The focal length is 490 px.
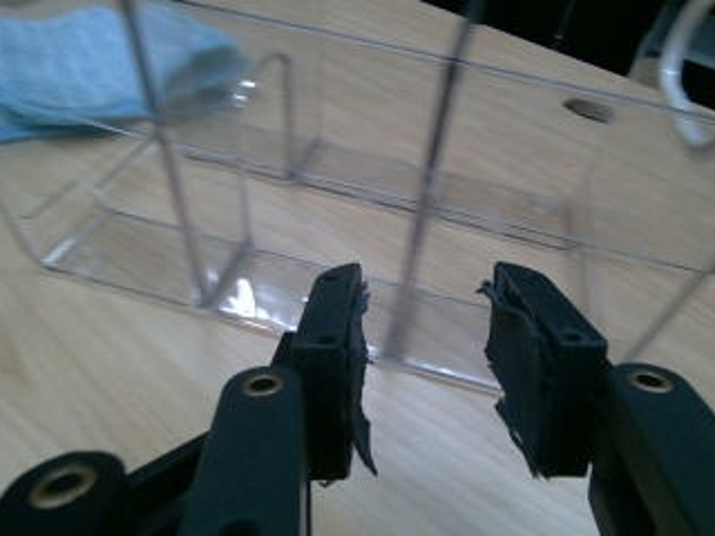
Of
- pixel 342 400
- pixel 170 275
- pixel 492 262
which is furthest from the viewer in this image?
pixel 492 262

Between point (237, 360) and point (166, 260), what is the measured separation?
6.6 centimetres

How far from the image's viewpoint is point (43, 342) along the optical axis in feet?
0.630

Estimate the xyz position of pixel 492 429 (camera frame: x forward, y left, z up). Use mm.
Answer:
(179, -51, -61)

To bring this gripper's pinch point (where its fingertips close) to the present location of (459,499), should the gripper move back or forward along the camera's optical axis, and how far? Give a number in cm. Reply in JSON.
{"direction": "forward", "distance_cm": 5.0}

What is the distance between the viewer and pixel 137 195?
25.6cm

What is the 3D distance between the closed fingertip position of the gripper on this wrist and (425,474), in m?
0.085

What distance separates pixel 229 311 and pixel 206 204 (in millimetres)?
74

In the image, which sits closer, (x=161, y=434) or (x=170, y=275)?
(x=161, y=434)

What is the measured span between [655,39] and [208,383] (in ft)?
6.528

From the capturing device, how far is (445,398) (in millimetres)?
187

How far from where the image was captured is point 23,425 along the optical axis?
0.169 meters

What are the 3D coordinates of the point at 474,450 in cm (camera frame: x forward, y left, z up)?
(17.3, -4.3, -6.6)

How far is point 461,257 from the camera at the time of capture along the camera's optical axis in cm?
24.3

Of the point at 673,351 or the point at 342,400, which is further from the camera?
the point at 673,351

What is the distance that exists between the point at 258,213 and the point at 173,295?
0.064 meters

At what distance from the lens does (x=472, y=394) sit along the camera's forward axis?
189 millimetres

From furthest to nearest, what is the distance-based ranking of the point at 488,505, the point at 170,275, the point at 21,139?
the point at 21,139, the point at 170,275, the point at 488,505

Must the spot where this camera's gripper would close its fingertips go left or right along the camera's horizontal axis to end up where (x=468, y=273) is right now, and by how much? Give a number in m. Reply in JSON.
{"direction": "right", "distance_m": 0.039}

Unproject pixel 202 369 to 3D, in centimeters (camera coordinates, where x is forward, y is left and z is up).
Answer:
(18.8, 5.9, -3.9)

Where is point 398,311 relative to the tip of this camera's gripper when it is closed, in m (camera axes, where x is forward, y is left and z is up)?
(0.104, -0.003, -0.013)

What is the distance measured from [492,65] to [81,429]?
397mm

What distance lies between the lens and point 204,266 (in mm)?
222

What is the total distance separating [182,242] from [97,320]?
0.171 feet

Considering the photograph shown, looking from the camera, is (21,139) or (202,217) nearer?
(202,217)

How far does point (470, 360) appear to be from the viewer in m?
0.200

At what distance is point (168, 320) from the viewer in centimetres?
20.3
